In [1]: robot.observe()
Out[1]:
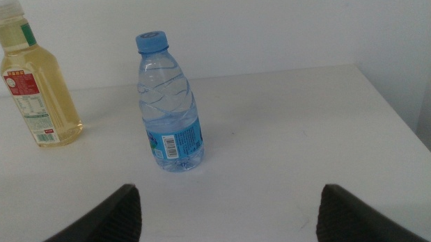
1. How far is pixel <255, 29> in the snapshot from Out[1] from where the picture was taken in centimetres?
59.4 centimeters.
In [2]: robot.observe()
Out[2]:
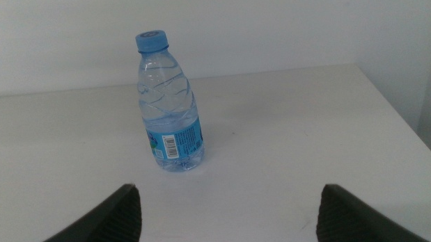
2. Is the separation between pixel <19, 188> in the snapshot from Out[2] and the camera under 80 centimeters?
Yes.
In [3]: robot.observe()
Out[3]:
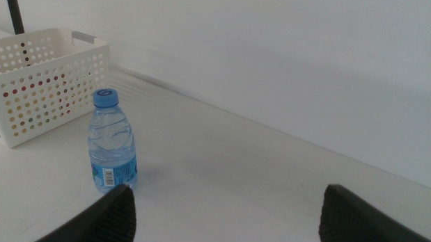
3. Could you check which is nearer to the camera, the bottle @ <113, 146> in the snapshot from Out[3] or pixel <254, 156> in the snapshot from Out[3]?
The bottle @ <113, 146> in the snapshot from Out[3].
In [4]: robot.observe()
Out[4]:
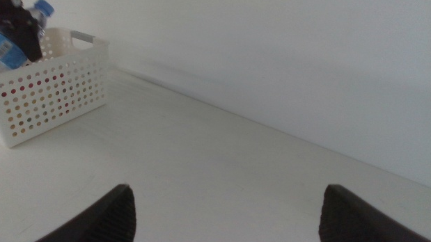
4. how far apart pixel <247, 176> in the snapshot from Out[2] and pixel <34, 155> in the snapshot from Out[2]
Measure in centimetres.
31.8 centimeters.
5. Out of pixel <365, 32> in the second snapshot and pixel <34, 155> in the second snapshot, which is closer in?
Pixel <34, 155> in the second snapshot.
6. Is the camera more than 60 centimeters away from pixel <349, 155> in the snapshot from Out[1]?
No.
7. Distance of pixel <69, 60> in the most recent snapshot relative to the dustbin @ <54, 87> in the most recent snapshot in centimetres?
5.8 centimeters.
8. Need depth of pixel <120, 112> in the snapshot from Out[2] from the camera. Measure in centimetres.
55.7 centimeters.
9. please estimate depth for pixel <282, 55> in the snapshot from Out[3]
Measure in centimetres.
60.9 centimeters.
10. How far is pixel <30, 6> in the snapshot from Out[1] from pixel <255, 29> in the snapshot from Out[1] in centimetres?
42.2 centimeters.
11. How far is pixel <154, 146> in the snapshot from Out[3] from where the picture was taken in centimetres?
60.6 centimeters.
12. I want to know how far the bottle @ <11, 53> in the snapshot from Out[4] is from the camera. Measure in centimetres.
51.0 centimeters.
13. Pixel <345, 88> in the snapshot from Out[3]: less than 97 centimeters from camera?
Yes.
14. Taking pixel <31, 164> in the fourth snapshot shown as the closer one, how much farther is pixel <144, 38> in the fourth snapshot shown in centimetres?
26.5 centimeters.
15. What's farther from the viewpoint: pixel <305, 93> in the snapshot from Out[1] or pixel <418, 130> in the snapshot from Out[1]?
Pixel <418, 130> in the snapshot from Out[1].
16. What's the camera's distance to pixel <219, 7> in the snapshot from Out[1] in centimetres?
57.4 centimeters.
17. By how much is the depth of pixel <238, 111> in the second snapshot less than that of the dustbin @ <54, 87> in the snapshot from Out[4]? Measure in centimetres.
8.7 centimeters.
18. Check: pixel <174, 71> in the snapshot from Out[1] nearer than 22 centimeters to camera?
No.
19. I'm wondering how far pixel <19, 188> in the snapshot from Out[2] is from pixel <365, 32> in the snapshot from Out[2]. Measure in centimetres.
61.5 centimeters.
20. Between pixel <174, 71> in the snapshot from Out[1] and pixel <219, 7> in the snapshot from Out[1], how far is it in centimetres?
29.0 centimeters.
